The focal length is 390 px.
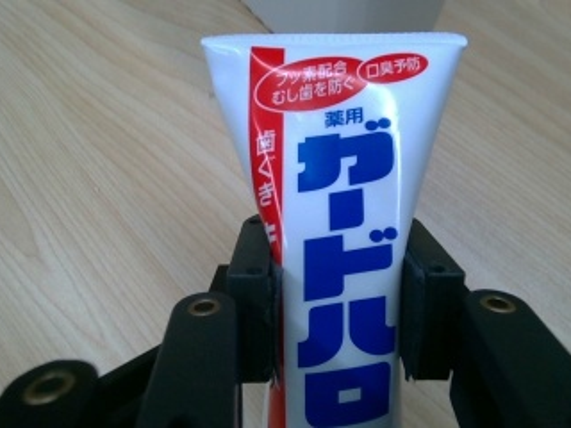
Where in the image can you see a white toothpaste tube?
[339,188]

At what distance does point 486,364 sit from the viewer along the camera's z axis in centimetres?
5.8

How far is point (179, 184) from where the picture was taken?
18.7 centimetres

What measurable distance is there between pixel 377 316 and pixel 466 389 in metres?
0.02

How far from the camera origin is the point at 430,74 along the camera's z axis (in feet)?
0.23

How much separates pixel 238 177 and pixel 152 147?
0.05 metres

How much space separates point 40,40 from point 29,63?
0.055ft

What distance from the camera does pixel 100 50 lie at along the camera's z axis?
21.8 centimetres

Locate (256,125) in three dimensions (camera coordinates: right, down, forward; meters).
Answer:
(-0.006, -0.017, 0.075)

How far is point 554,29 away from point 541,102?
0.173ft

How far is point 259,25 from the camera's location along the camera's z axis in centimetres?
22.0

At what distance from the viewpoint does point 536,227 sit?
17.3cm

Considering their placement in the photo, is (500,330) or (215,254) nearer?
(500,330)

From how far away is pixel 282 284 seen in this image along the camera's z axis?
80 millimetres

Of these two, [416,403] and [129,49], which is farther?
[129,49]

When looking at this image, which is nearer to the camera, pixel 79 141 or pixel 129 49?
pixel 79 141

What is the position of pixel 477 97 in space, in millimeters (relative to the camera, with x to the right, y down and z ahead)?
(100, -61, 199)

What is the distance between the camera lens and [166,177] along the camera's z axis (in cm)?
18.8
